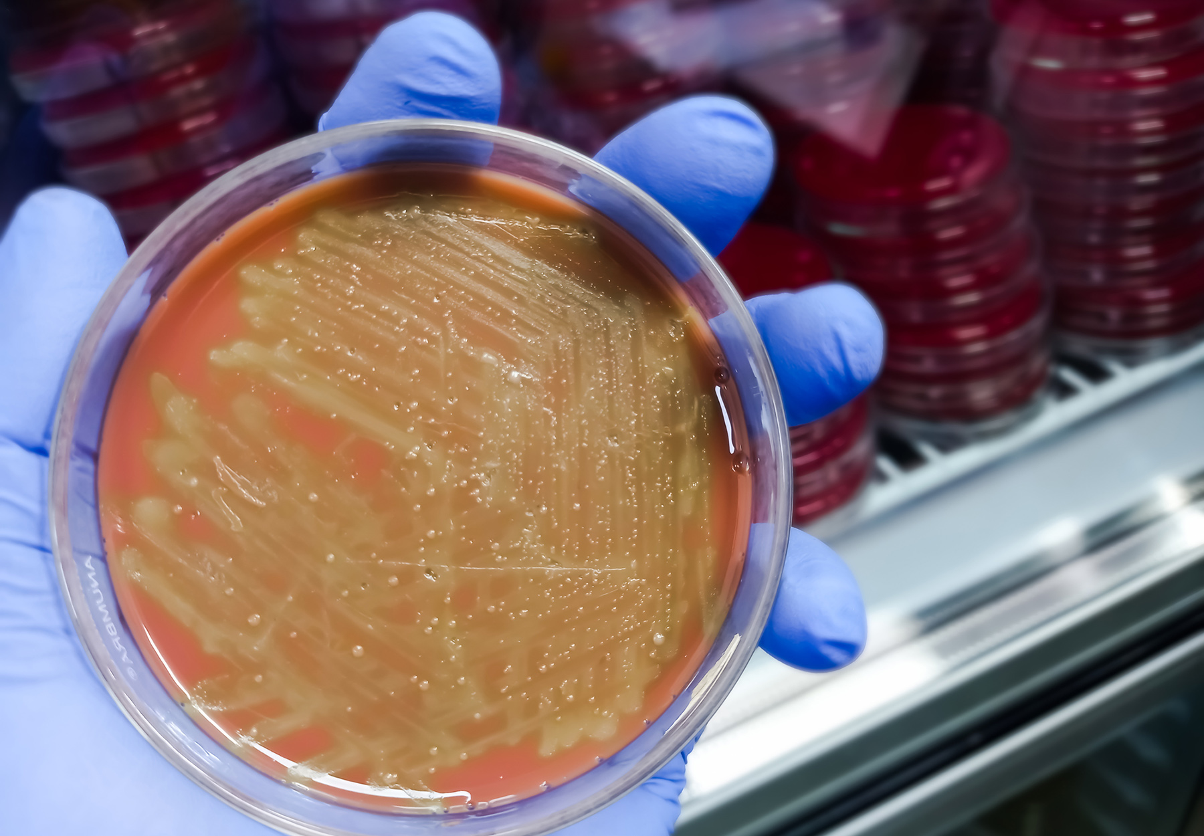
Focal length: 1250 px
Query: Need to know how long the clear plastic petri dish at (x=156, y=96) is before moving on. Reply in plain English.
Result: I'd say 9 cm.
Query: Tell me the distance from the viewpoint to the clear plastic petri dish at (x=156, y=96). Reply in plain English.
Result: The depth is 48 cm.
